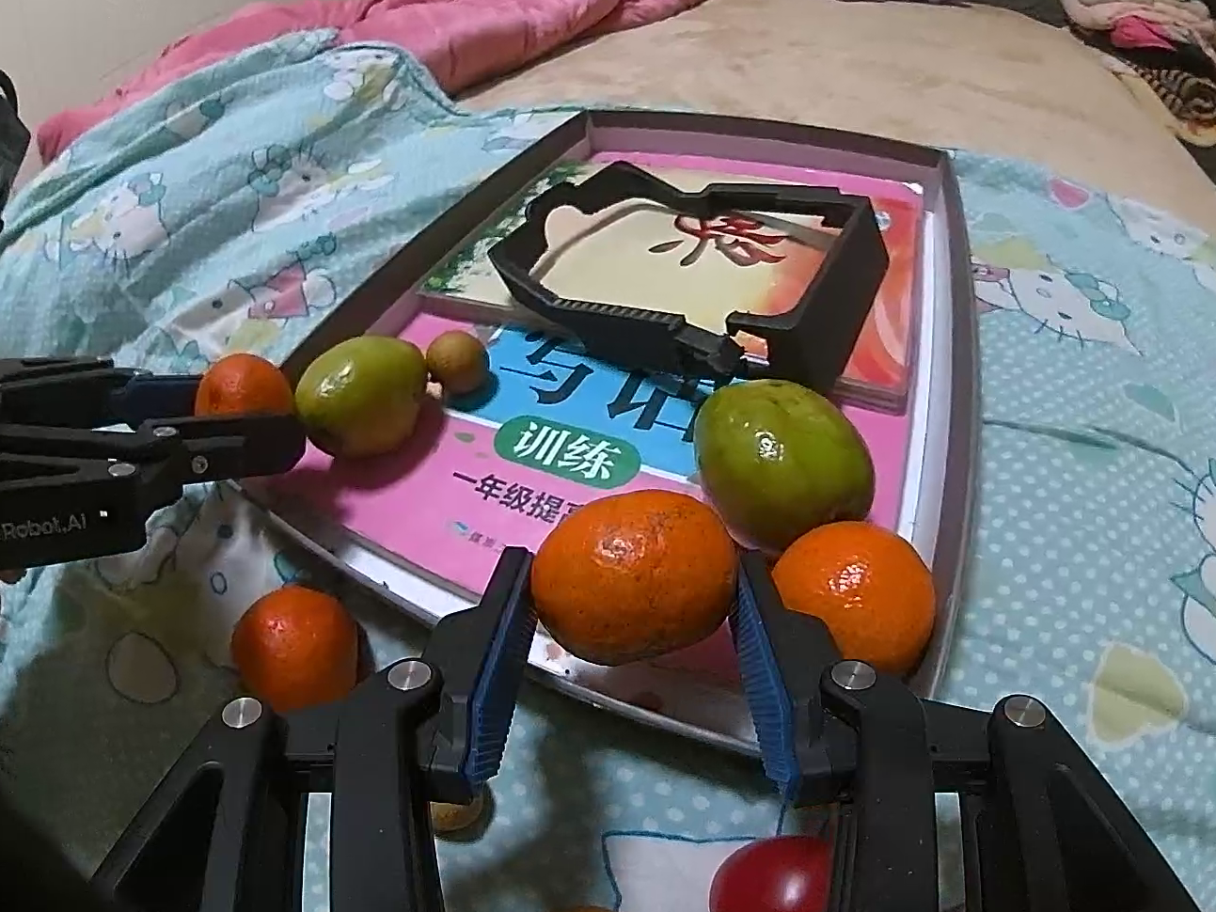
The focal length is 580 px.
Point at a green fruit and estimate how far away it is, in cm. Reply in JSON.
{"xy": [781, 461], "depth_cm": 13.3}
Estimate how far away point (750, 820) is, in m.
0.104
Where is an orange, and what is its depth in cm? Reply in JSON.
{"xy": [855, 575], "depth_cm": 10.7}
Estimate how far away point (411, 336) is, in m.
0.235
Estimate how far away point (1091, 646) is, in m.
0.110
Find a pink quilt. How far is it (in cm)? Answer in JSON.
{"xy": [484, 15], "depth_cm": 53.0}
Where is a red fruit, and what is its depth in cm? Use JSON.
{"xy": [766, 898], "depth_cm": 7.8}
